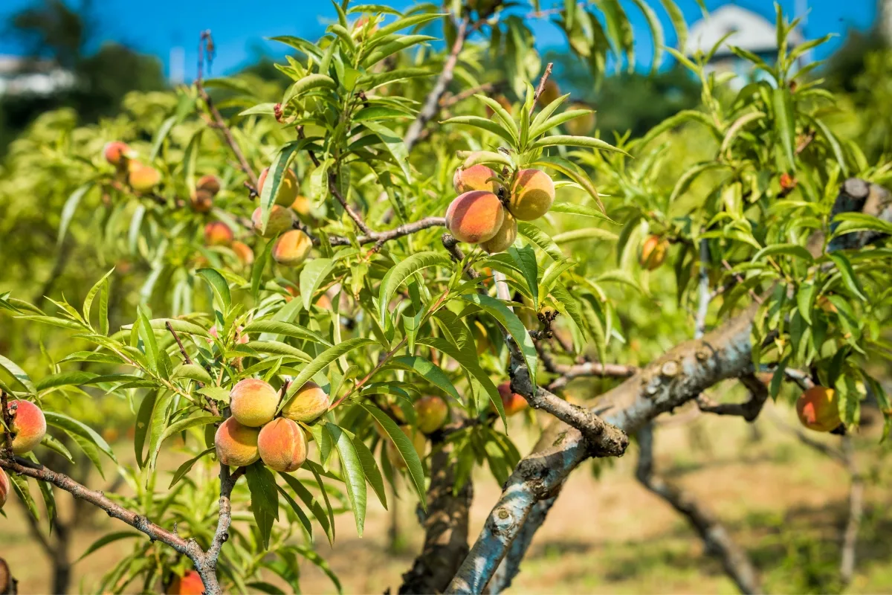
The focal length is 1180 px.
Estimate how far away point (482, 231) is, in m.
1.271
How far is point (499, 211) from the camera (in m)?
1.280
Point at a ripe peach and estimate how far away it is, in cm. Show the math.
Pixel: (474, 216)
Opposite edges: (447, 227), (501, 206)
Apparent size = √((501 - 447)² + (227 - 206)²) = 58 px
Physical size ≈ 6.3 cm
Distance = focal length × physical size / apparent size = 1180 × 6.3 / 58 = 128.2 cm
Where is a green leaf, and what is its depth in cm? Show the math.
Pixel: (351, 474)
Opposite edges: (334, 424), (361, 536)
Apparent size = √((361 - 334)² + (536 - 424)²) = 115 px
Physical size ≈ 12.8 cm
Distance = focal length × physical size / apparent size = 1180 × 12.8 / 115 = 131.3 cm
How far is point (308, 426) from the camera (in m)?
1.323
